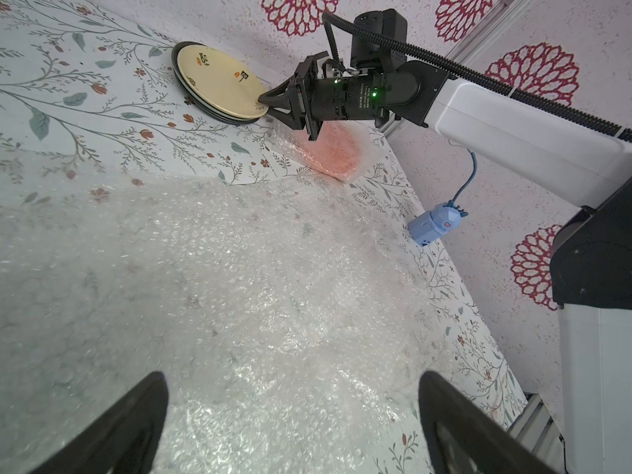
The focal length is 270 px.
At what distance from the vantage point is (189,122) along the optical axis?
35.7 cm

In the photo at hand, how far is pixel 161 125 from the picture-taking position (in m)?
0.326

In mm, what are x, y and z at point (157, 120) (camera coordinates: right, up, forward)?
(-204, 140, 326)

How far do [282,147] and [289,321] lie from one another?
0.283m

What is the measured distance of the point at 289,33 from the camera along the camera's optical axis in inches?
20.69

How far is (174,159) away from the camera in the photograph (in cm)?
31.5

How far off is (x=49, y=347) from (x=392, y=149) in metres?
0.861

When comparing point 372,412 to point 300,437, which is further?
point 372,412

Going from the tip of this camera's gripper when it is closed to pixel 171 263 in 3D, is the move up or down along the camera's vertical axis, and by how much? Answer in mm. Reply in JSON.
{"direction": "up", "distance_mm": 25}

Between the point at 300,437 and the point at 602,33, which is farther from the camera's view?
the point at 602,33

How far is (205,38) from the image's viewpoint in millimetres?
479

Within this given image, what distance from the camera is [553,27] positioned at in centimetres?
58.3

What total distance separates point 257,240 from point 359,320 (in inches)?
6.90

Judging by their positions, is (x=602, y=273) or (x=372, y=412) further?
(x=372, y=412)

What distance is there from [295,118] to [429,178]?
0.524m

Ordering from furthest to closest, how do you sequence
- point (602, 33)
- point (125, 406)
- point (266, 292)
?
point (602, 33)
point (266, 292)
point (125, 406)

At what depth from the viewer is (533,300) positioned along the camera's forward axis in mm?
612

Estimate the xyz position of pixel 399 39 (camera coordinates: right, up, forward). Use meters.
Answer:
(0.104, 0.234, 0.341)

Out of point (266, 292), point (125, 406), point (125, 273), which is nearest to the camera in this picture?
point (125, 406)

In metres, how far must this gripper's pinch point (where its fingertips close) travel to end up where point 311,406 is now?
0.213

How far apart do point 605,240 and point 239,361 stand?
0.329 m

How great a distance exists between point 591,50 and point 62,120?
873mm

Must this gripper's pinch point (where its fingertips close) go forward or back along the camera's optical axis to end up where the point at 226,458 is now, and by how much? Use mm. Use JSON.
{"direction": "forward", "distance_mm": 116}

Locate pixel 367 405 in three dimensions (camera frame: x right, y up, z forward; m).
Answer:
(0.060, -0.186, 0.318)

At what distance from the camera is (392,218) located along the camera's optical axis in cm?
57.0

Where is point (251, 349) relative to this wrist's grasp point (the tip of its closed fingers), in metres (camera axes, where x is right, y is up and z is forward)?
(-0.060, -0.056, 0.169)

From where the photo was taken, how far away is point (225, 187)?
342mm
